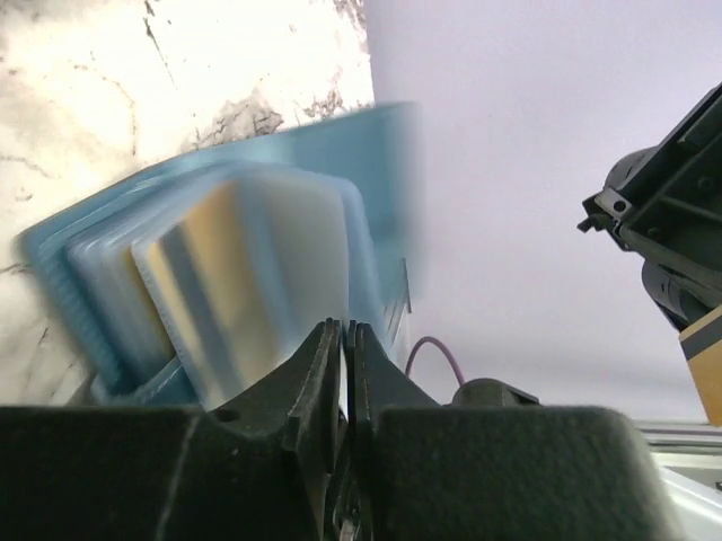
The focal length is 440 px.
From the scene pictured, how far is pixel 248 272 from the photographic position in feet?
0.54

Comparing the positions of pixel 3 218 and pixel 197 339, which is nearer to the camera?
pixel 3 218

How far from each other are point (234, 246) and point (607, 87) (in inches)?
20.28

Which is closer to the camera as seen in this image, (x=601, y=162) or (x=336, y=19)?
(x=336, y=19)

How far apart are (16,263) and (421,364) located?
0.65 metres

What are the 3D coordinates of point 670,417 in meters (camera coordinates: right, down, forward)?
(0.469, 0.217, 0.670)

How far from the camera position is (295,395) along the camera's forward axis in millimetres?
88

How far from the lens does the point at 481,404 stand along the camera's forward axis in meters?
0.36

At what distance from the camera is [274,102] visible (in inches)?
9.69

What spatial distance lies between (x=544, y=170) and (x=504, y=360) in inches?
11.58

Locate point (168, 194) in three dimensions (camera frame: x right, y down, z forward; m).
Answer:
(-0.061, -0.025, 0.136)

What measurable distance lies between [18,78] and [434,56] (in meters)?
0.49

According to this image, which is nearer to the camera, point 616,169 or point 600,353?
point 616,169

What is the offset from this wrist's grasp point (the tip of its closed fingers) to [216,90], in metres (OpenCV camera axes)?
(-0.057, -0.098, 0.039)

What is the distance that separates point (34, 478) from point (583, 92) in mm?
595

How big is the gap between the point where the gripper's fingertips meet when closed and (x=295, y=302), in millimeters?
34

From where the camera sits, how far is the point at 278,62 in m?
0.25

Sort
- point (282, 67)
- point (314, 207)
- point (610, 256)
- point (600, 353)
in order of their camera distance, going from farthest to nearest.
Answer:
point (600, 353) > point (610, 256) > point (282, 67) > point (314, 207)

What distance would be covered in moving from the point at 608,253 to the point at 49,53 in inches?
24.31

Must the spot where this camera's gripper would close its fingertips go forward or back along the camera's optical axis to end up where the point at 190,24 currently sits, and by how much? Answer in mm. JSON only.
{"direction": "forward", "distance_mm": 21}

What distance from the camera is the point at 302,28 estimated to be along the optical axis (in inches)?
11.52

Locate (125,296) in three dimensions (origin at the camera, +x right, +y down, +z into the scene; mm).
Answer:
(-63, 6, 116)

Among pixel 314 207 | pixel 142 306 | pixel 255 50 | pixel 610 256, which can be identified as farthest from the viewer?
pixel 610 256

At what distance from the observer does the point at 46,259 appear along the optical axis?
0.347 ft

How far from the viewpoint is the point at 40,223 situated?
0.351 feet

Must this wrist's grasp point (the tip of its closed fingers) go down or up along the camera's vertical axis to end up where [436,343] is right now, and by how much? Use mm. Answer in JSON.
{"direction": "down", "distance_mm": 86}

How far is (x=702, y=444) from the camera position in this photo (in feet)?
1.99
